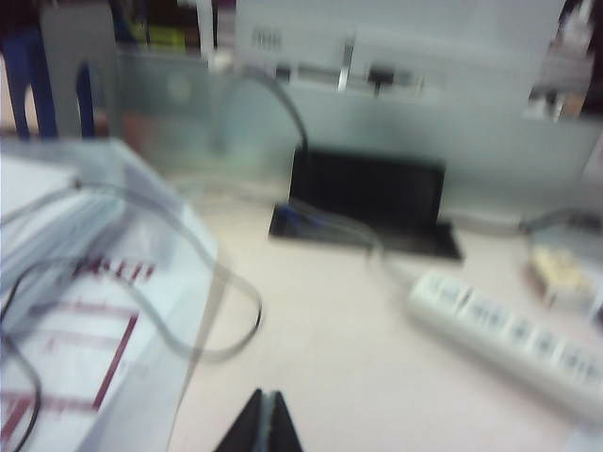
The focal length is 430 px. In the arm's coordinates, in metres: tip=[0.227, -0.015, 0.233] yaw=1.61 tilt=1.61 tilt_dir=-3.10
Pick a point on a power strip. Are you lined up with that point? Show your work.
Power strip: pixel (509, 333)
Where the gripper would land if lowered vertically: below the picture
Offset right in the picture ≈ 0.212 m
Offset up in the picture ≈ 0.250 m
Picture right, in the arm's axes = (cos(yaw), sin(yaw)) = (cos(1.61), sin(1.61)) = (-0.039, 0.999)
Picture up, in the arm's axes = (-sin(yaw), cos(yaw)) = (-0.999, -0.039)
Move = offset right × picture right + offset up × picture up = 0.212 × (-0.039, 0.999) + 0.250 × (-0.999, -0.039) = (-0.258, 0.202) m
Goal = tip + move = (0.227, -0.015) + (-0.258, 0.202) = (-0.031, 0.187) m
Length of the move = √((-0.258)² + 0.202²) = 0.328 m
Lined up (within 0.02 m)? 0.328 ≥ 0.02, so no
